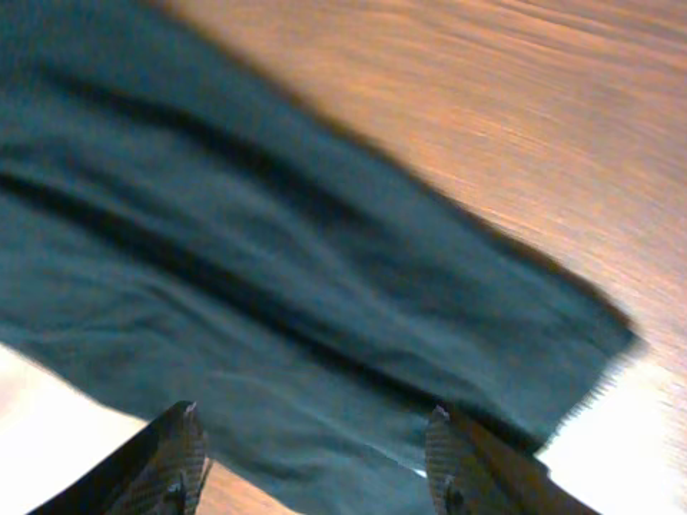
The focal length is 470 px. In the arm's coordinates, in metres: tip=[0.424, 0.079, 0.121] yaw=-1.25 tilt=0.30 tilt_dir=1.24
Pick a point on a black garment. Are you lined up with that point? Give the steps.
Black garment: at (119, 209)
Spot straight below the gripper: (381, 267)
Error right in the image ~ -0.139 m
Error up in the image ~ 0.020 m
Image right, in the arm's axes = (cos(yaw), sin(yaw)) = (cos(-1.25), sin(-1.25)) = (0.315, -0.949)
Image up, in the arm's axes = (-sin(yaw), cos(yaw)) = (0.949, 0.315)
Move = error right * image right + error up * image up = -0.139 * (0.315, -0.949) + 0.020 * (0.949, 0.315) = (-0.025, 0.138) m
Goal = tip + move = (0.424, 0.079) + (-0.025, 0.138) = (0.399, 0.217) m
Length of the move = sqrt((-0.025)**2 + 0.138**2) = 0.140 m
Lined up (within 0.02 m)? 0.140 >= 0.02, so no
